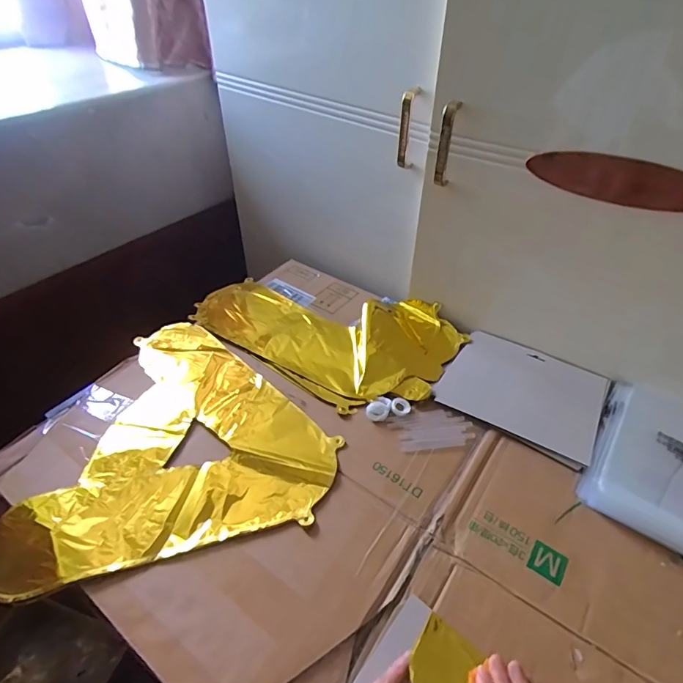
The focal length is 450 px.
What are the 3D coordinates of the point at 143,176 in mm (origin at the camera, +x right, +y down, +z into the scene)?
(-473, -392, 1063)

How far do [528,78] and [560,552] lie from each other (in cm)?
103.8

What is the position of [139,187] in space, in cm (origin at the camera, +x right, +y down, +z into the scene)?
(-48.7, -37.1, 107.4)

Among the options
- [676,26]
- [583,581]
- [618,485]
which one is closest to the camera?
[583,581]

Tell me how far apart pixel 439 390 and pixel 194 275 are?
835mm

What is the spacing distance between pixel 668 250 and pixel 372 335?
1.336 feet

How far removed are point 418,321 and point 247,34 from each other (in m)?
0.76

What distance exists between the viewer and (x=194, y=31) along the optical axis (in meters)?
1.08

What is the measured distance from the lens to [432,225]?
66.0 cm

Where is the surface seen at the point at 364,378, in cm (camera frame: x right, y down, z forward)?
(3.2, 5.2, 63.3)

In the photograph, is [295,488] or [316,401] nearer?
[295,488]

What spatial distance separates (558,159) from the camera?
0.52m

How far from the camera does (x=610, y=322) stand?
2.077ft

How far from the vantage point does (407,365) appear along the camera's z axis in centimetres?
65.3

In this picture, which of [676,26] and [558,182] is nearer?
[558,182]

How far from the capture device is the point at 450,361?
66.8 cm

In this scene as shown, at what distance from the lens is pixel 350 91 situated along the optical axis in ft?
4.24

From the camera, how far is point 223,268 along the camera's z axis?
127.7cm

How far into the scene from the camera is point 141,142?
39.07 inches

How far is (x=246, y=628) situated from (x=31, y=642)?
2.282 ft

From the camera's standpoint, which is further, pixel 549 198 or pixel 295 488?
pixel 549 198

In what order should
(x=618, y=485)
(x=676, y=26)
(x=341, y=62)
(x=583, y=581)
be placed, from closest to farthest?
(x=583, y=581)
(x=618, y=485)
(x=676, y=26)
(x=341, y=62)

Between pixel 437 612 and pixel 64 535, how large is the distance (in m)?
0.39
